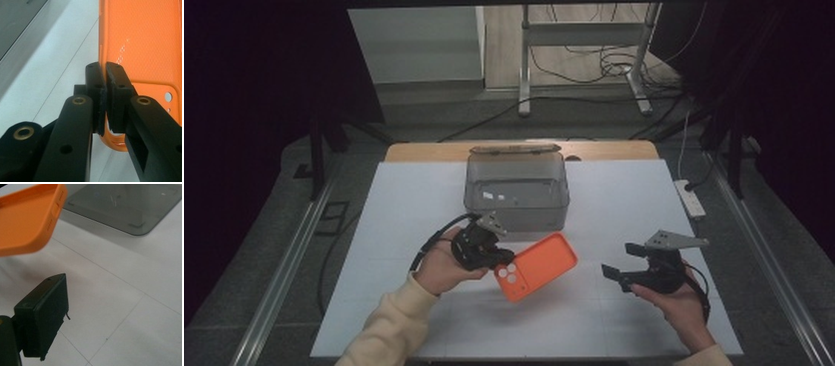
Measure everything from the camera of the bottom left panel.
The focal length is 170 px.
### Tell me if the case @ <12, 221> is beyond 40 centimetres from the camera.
no

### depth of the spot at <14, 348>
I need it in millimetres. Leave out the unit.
53

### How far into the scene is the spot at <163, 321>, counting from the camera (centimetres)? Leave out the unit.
15.9

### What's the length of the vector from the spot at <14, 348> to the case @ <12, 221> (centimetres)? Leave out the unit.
15.5

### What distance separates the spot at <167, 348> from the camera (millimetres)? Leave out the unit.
144

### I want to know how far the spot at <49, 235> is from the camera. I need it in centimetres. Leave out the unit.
13.5

